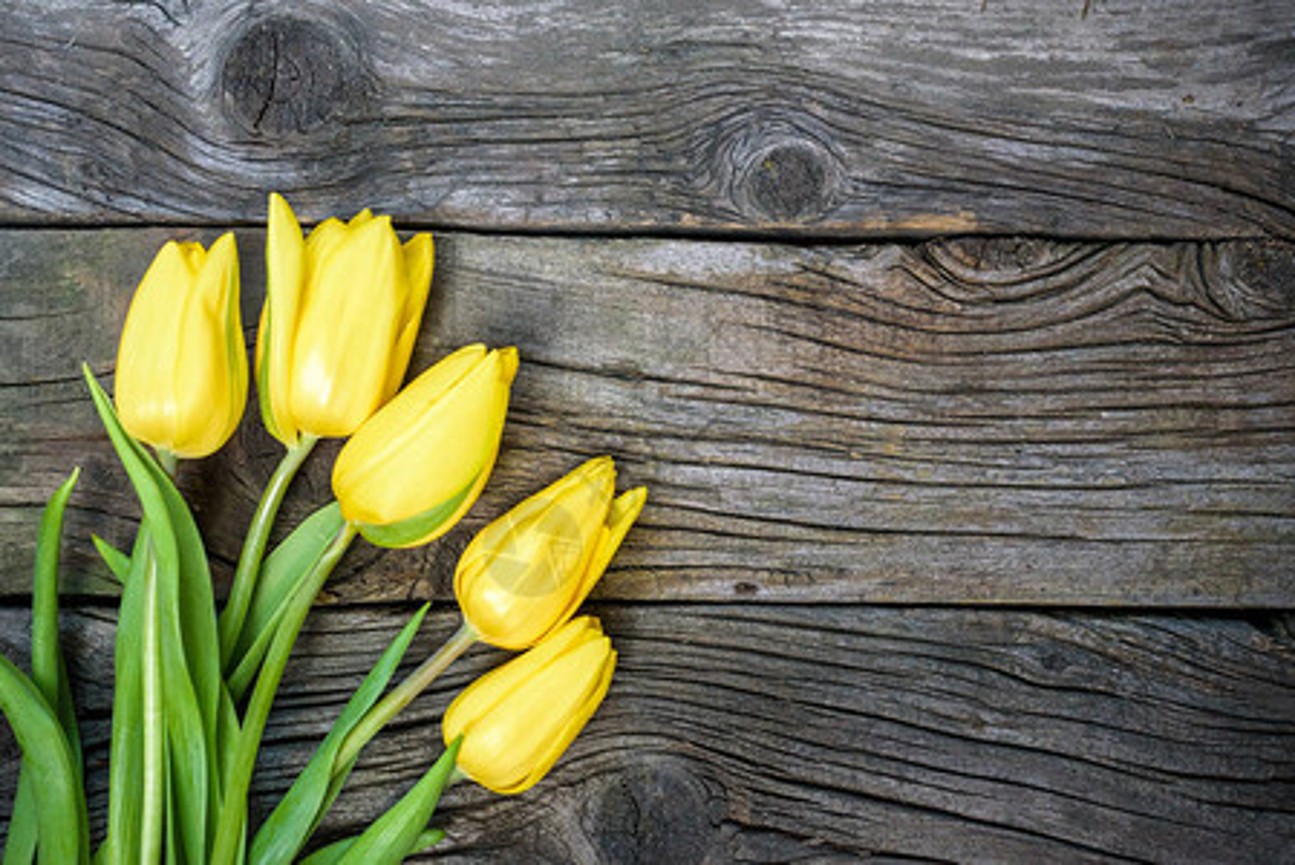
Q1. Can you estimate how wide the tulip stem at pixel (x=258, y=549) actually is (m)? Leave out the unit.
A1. 0.005

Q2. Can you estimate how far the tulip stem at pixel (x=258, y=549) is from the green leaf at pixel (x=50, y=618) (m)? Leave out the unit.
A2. 0.053

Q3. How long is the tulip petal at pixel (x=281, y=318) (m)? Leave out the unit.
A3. 0.057

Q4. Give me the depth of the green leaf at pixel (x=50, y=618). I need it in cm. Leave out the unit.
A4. 45.1

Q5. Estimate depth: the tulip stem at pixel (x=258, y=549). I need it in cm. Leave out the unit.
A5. 45.8

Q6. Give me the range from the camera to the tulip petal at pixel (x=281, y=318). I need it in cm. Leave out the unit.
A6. 44.1

